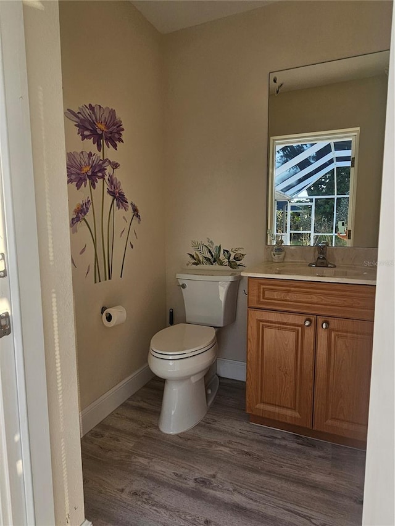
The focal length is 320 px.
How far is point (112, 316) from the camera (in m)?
1.836
